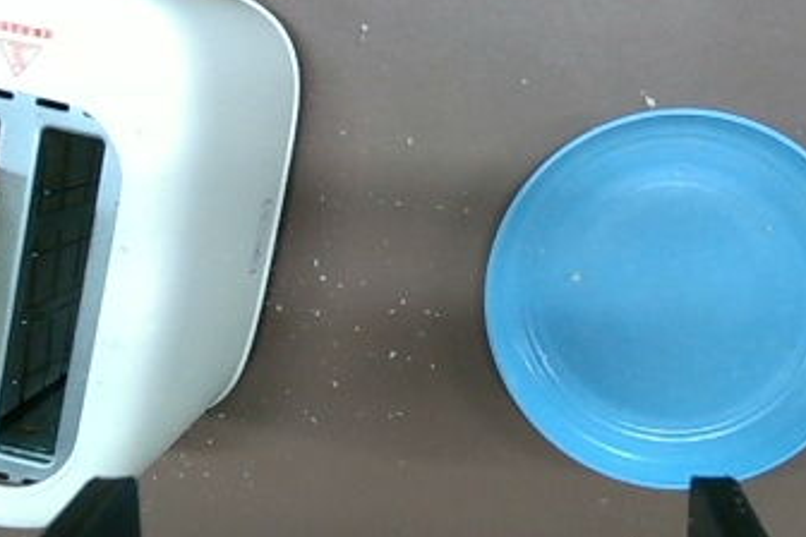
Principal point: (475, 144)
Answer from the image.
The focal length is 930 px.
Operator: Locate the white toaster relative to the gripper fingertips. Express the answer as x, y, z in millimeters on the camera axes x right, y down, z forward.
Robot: [-116, -80, 173]
